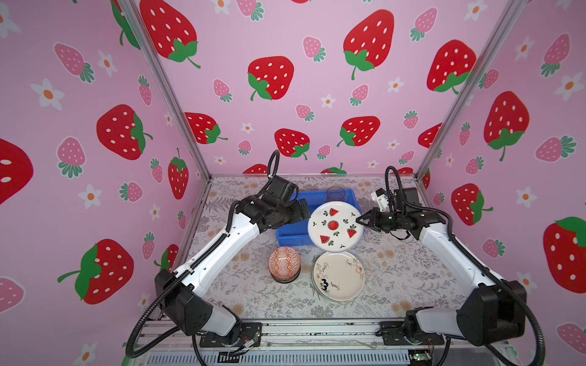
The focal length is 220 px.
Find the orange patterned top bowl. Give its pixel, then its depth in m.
(284, 262), 0.847 m
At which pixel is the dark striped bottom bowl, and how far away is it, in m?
(282, 280), 0.792 m
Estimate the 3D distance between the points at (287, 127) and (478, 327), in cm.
94.7
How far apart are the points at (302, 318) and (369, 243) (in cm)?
42.0
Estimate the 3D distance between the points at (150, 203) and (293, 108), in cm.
68.9
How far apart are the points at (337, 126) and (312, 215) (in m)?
0.47
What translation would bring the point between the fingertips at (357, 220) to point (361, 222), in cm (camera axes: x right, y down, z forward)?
0.7, 0.5, -2.8
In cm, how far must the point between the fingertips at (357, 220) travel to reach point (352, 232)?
5.1
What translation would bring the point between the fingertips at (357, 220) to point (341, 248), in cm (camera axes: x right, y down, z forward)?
-6.6, 9.2, -4.4
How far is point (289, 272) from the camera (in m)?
0.81
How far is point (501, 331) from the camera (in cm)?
42.1
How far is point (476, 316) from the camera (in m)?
0.42
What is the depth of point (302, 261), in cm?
93.0
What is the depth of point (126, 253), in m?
0.70
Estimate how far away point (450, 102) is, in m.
0.96
